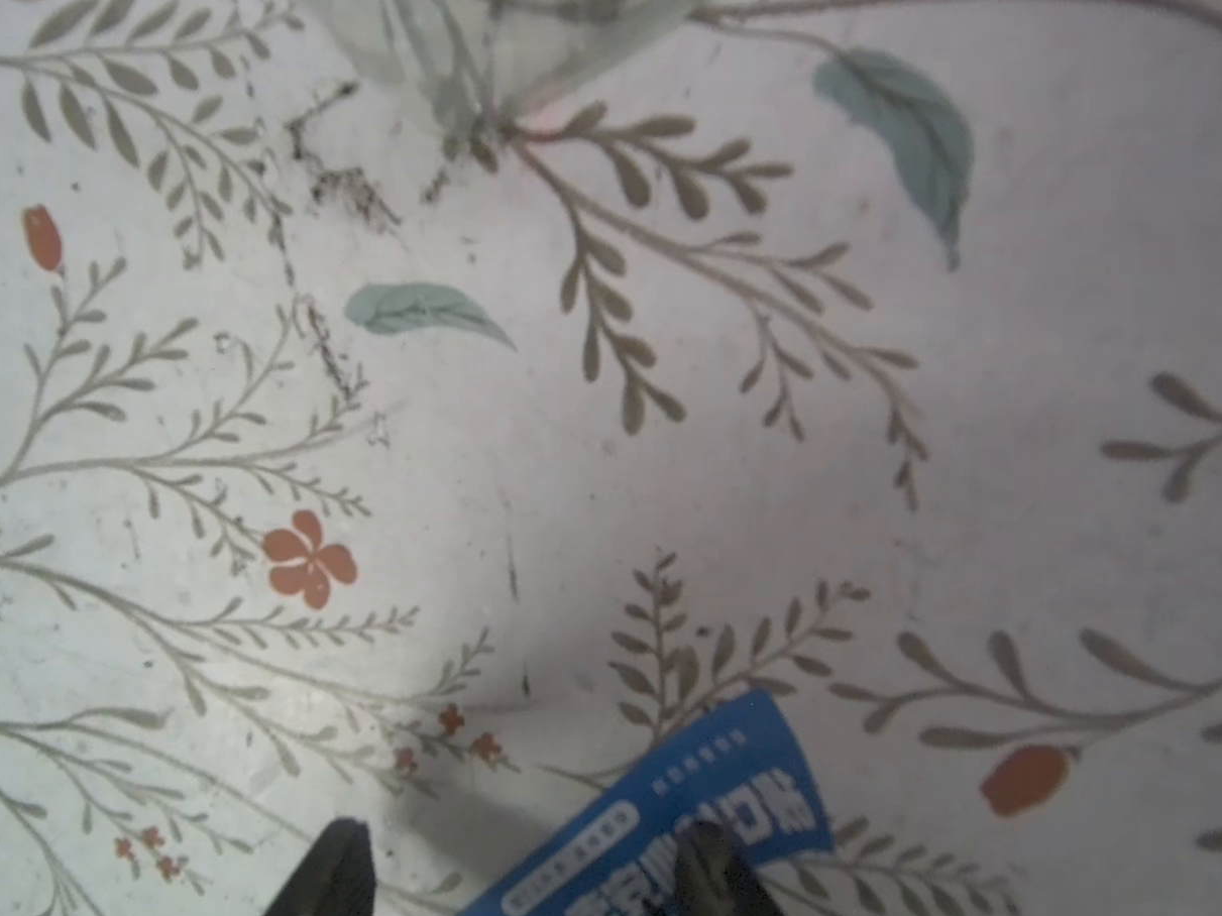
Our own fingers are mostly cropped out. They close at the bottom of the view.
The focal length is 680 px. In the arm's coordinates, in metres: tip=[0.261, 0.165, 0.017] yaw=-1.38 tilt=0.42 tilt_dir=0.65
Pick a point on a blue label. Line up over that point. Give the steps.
Blue label: at (598, 893)
Going straight down, the gripper lands at: (534, 834)
Error right in the picture ≈ 0.010 m
Error up in the picture ≈ -0.007 m
Picture right, in the arm's axes = (cos(yaw), sin(yaw)) = (cos(-1.38), sin(-1.38)) = (0.190, -0.982)
Picture up, in the arm's axes = (-sin(yaw), cos(yaw)) = (0.982, 0.190)
Move = error right × picture right + error up × picture up = 0.010 × (0.190, -0.982) + (-0.007) × (0.982, 0.190) = (-0.005, -0.011) m
New position = tip + move = (0.261, 0.165) + (-0.005, -0.011) = (0.256, 0.154) m
Distance to move = √((-0.005)² + (-0.011)²) = 0.012 m
Lined up before the move (within 0.02 m)? 0.012 < 0.02, so yes
